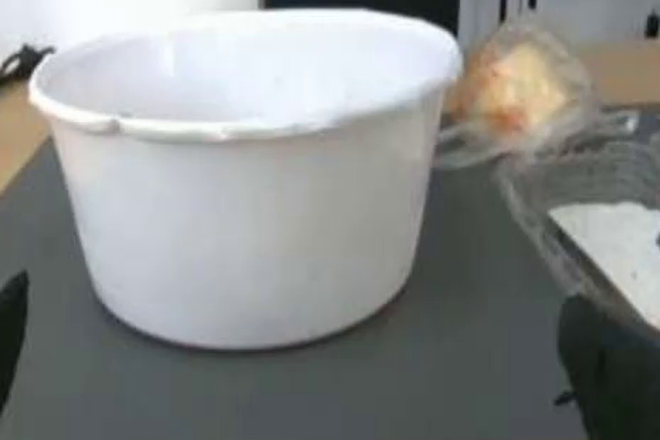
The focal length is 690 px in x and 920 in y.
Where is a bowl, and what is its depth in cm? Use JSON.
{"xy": [254, 175], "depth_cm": 30.3}
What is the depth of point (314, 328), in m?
0.340
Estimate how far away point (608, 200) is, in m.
0.446
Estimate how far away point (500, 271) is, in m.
0.387
